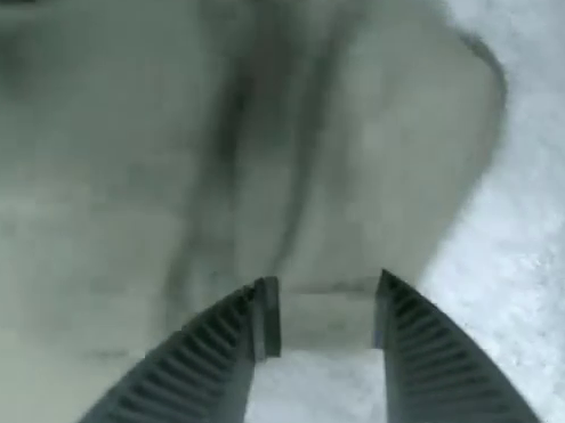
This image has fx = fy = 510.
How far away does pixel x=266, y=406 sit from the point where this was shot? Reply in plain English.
19.6 cm from the camera.
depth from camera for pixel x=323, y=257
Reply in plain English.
Its depth is about 16.0 cm.
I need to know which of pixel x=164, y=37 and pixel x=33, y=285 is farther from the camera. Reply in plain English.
My answer is pixel x=33, y=285.
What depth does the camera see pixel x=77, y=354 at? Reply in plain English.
Around 19.2 cm.
